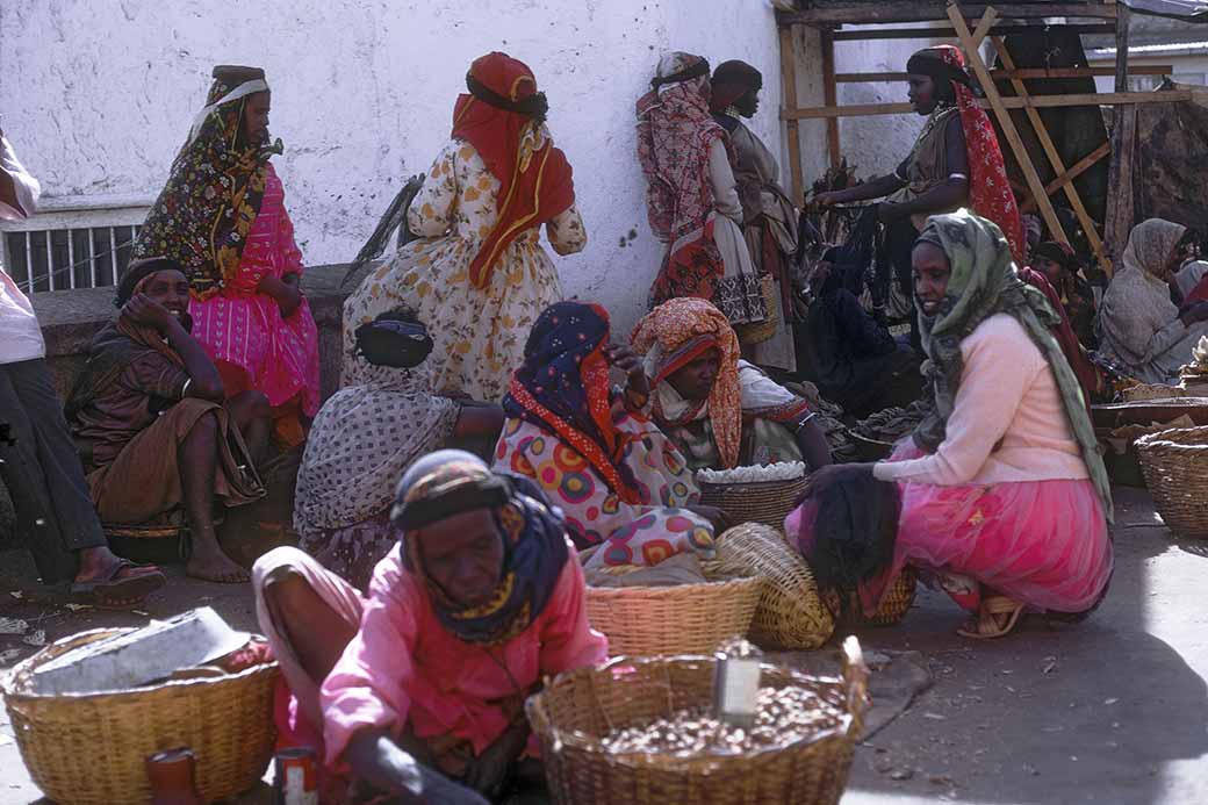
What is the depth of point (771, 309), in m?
8.219
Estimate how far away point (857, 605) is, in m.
5.086
